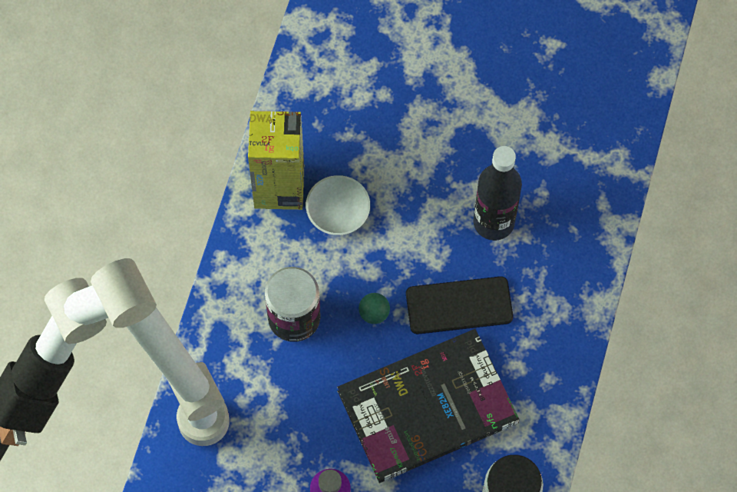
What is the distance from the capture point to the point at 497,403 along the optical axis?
9.537ft

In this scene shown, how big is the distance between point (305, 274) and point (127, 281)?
57.3 centimetres

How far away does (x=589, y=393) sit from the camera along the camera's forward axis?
293.3 cm

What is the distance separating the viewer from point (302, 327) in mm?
2905

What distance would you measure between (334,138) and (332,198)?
0.10 m

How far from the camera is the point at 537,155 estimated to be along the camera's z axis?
10.050ft

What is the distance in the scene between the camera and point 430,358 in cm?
293.0

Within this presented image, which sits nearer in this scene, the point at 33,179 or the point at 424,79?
the point at 424,79

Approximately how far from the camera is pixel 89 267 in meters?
3.96

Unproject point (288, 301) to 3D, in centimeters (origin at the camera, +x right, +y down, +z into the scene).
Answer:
(-10.9, 7.6, 286.4)

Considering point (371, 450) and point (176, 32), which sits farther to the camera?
point (176, 32)

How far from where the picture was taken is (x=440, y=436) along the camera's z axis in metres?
2.89

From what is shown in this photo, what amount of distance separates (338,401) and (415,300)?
18.2 cm

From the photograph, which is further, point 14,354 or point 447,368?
point 14,354

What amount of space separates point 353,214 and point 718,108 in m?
1.29

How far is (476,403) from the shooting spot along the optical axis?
2.91m

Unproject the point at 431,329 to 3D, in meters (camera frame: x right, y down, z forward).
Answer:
(0.089, 0.117, 2.958)

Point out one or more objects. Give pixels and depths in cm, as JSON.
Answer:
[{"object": "bottle", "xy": [497, 196], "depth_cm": 287.6}, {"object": "book", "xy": [427, 405], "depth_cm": 290.5}]
